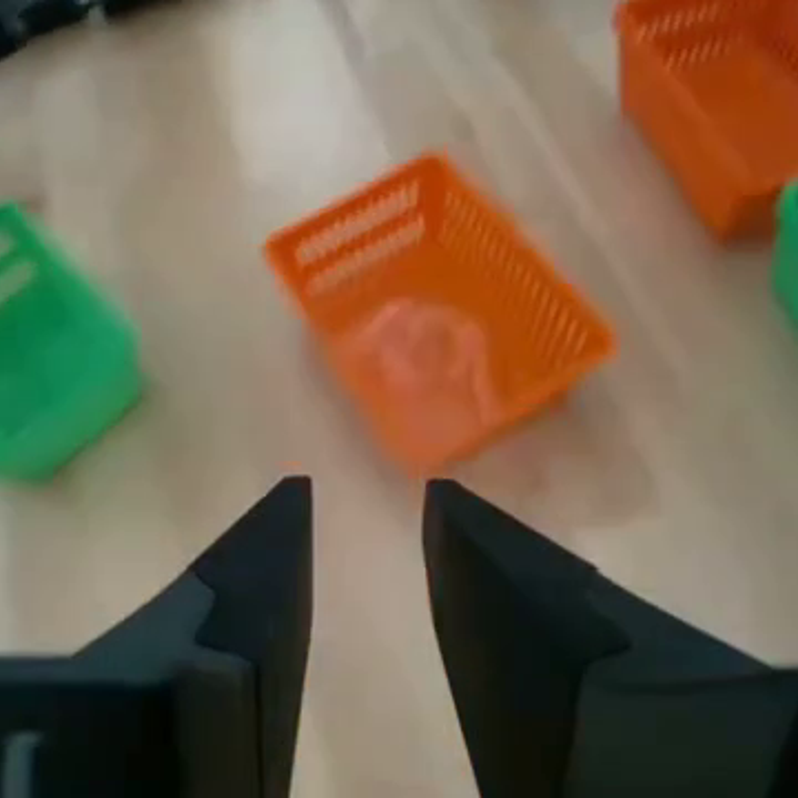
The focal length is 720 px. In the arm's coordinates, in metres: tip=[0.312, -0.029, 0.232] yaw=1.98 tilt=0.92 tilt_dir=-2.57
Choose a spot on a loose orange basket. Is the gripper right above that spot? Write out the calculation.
Loose orange basket: at (448, 311)
Going straight down, the gripper lands at: (439, 723)
Offset right in the image: about 0.025 m
Offset up in the image: about 0.211 m
Image right, in the arm's axes = (cos(yaw), sin(yaw)) = (cos(1.98), sin(1.98)) = (-0.398, 0.917)
Image up, in the arm's axes = (-sin(yaw), cos(yaw)) = (-0.917, -0.398)
Move = offset right * image right + offset up * image up = 0.025 * (-0.398, 0.917) + 0.211 * (-0.917, -0.398) = (-0.203, -0.061) m
Target = tip + move = (0.312, -0.029) + (-0.203, -0.061) = (0.109, -0.090) m
Length of the move = sqrt((-0.203)^2 + (-0.061)^2) = 0.212 m
Lined up (within 0.02 m)? 0.212 >= 0.02, so no
